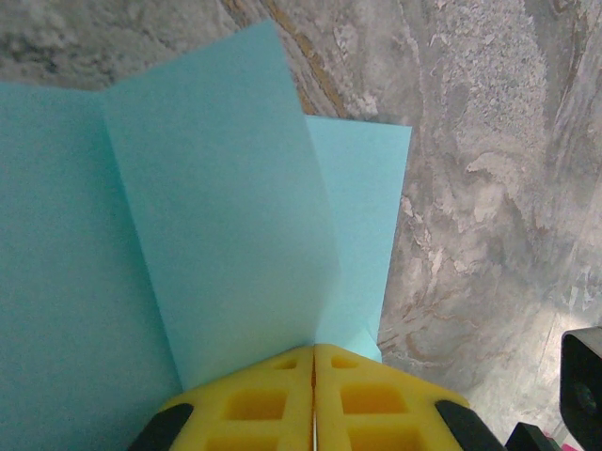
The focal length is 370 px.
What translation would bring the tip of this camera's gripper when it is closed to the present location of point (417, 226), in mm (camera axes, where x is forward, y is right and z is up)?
(19, 32, 35)

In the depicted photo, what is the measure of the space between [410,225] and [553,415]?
444mm

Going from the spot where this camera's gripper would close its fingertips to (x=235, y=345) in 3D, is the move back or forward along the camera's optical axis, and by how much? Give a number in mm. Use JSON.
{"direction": "back", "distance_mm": 19}

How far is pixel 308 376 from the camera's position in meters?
0.073

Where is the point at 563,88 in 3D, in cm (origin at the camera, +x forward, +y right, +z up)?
(16.5, 11.7, 6.2)

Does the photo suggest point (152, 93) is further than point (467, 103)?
No

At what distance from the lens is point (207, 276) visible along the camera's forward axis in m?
0.066

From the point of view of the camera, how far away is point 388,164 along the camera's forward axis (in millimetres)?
95

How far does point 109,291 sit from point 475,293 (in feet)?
0.477

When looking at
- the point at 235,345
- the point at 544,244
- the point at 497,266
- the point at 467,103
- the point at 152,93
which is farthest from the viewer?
the point at 544,244

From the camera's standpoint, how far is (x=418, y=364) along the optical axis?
0.451 ft

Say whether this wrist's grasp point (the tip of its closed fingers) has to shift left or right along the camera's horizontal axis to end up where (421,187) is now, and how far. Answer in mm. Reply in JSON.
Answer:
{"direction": "right", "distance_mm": 33}

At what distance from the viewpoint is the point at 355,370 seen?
74 mm

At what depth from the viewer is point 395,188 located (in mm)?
99

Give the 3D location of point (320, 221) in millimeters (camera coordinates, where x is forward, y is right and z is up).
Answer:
(81, 3, 1)

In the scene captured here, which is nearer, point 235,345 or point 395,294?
point 235,345

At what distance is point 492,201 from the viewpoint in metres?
0.144

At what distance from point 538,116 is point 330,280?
12.8 cm

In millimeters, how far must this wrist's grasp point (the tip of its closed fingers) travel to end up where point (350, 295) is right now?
20

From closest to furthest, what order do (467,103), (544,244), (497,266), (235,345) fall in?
1. (235,345)
2. (467,103)
3. (497,266)
4. (544,244)

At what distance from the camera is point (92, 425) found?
0.198ft

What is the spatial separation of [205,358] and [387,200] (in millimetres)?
59

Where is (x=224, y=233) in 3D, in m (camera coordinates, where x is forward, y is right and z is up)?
(0.066, -0.015, -0.001)

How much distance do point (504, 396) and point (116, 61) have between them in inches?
11.04

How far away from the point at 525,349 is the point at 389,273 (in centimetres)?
19.5

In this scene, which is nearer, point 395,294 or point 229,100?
point 229,100

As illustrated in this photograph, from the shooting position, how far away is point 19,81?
43 mm
